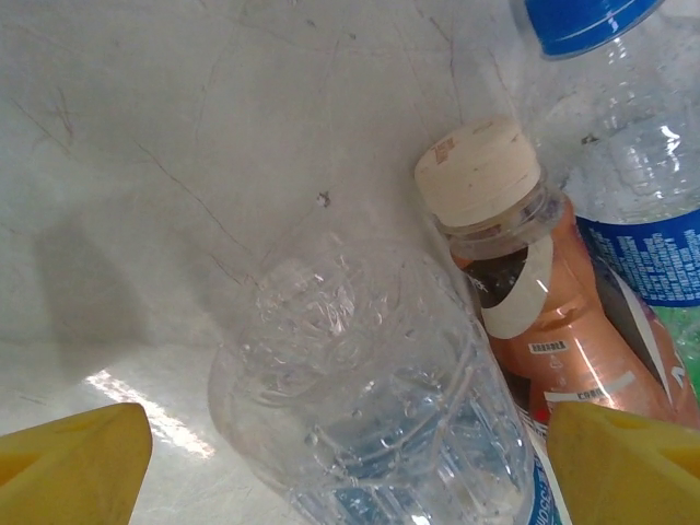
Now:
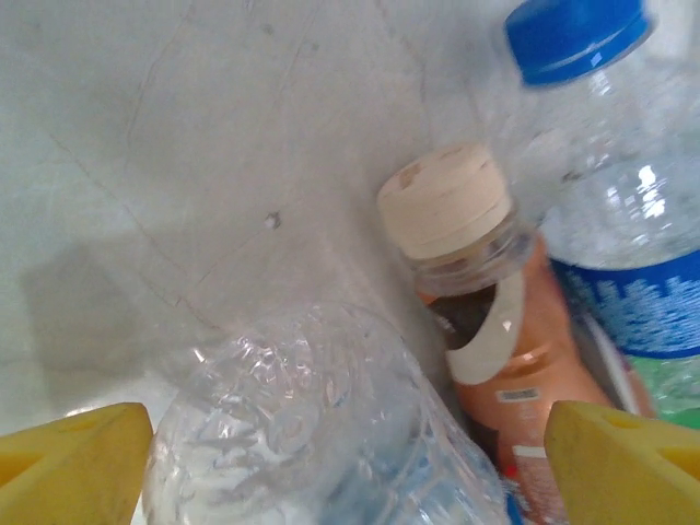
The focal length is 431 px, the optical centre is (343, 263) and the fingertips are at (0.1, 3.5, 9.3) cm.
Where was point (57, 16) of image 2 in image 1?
[131, 32]
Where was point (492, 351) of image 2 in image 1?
[524, 308]
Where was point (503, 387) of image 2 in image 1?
[534, 340]
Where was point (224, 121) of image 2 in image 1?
[276, 113]
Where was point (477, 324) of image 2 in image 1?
[510, 284]
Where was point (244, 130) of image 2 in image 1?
[294, 119]
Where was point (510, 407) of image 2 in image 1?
[540, 358]
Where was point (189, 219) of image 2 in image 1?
[251, 204]
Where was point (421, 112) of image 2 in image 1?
[451, 86]
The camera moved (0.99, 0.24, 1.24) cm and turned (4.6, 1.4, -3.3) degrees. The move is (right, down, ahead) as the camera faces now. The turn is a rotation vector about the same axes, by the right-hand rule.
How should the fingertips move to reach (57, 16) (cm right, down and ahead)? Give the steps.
In image 1: (131, 32)
Lens distortion: small
Corrected for the turn = (131, 32) rotated by (-4.6, -1.4, 3.3) degrees = (139, 61)
Disparity in x = 139 − 57 = 82 px
Pixels from centre = 139 − 343 = -204 px
Depth = (focal length × move right − pixels from centre × move ahead) / disparity = (431 × 0.99 − (-204) × 1.24) / 82 = (426.69 − (-252.96)) / 82 = 679.65 / 82 = 8.3 cm
Right of the camera = (x − centre x) × depth / focal length = (57 − 343) × 8.3 / 431 = -5.5 cm
Down from the camera = (y − centre y) × depth / focal length = (16 − 263) × 8.3 / 431 = -4.8 cm
Offset = (right, down, depth) − fingertips = (-5.5, -4.8, 8.3) − (0.1, 3.5, 9.3) = (-5.6, -8.3, -1.0) cm
Between the fingers? no
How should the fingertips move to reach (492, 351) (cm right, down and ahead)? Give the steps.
In image 1: (524, 308)
Lens distortion: small
Corrected for the turn = (524, 308) rotated by (-4.6, -1.4, 3.3) degrees = (510, 353)
Disparity in x = 510 − 492 = 18 px
Pixels from centre = 510 − 343 = 167 px
Depth = (focal length × move right − pixels from centre × move ahead) / disparity = (431 × 0.99 − 167 × 1.24) / 18 = (426.69 − 207.08) / 18 = 219.61 / 18 = 12.2 cm
Right of the camera = (x − centre x) × depth / focal length = (492 − 343) × 12.2 / 431 = 4.2 cm
Down from the camera = (y − centre y) × depth / focal length = (351 − 263) × 12.2 / 431 = 2.5 cm
Offset = (right, down, depth) − fingertips = (4.2, 2.5, 12.2) − (0.1, 3.5, 9.3) = (4.1, -1.0, 2.9) cm
Between the fingers? no
